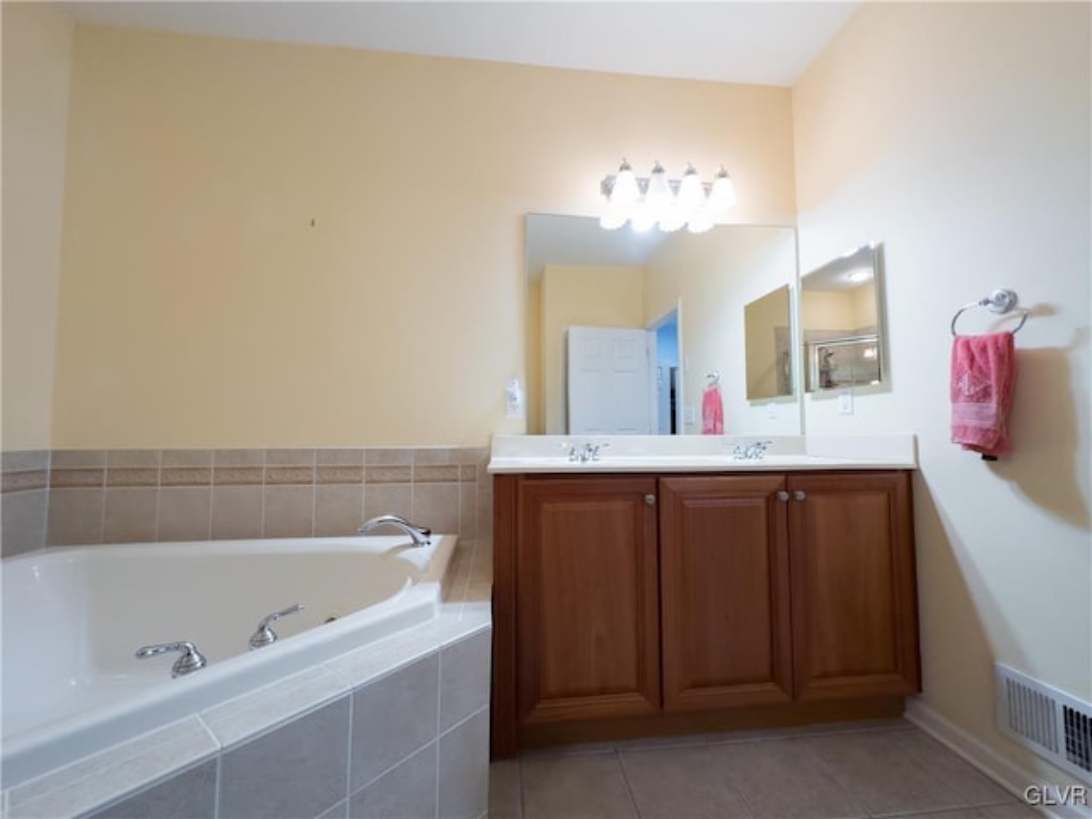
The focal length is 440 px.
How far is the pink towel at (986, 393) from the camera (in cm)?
117.0
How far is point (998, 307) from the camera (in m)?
1.169
